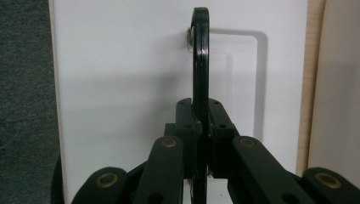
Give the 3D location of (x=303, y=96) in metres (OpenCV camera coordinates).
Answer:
(0.125, -0.006, 0.185)

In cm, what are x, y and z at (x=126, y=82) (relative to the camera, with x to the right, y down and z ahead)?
(-4.5, -1.6, 15.8)

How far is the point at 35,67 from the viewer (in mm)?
740

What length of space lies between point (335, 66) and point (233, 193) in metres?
0.161

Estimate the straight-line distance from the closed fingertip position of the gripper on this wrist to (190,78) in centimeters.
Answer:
5.9

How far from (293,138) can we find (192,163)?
15.8 cm

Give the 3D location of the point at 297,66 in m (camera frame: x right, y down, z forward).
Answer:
(0.115, -0.035, 0.180)

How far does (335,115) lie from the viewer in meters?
0.162

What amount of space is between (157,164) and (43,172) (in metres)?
1.000

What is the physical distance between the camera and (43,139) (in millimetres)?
787

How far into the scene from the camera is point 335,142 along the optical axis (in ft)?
0.531

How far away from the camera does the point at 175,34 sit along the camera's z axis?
0.519 ft

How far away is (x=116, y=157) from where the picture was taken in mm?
165

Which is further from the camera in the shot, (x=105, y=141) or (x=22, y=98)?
(x=22, y=98)

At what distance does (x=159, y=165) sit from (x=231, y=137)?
0.034m

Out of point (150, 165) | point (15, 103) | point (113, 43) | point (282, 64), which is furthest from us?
point (15, 103)

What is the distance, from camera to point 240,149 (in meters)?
0.070

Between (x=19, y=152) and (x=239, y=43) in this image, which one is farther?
(x=19, y=152)

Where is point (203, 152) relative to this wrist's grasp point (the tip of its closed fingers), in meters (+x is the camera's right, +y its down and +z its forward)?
(0.002, 0.017, -0.025)

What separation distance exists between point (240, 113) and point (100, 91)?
0.129 m

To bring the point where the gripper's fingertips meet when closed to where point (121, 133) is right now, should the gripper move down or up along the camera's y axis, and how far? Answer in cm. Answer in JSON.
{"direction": "down", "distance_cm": 2.1}

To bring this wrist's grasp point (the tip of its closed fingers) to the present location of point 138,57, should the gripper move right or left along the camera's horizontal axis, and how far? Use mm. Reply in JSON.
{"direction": "left", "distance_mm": 45}

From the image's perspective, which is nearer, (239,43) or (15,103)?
(239,43)

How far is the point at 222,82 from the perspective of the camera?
0.560 feet

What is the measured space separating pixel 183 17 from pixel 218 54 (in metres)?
0.044

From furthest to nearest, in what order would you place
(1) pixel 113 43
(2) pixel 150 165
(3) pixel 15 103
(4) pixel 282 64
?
(3) pixel 15 103, (4) pixel 282 64, (1) pixel 113 43, (2) pixel 150 165

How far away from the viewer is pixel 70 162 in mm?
161
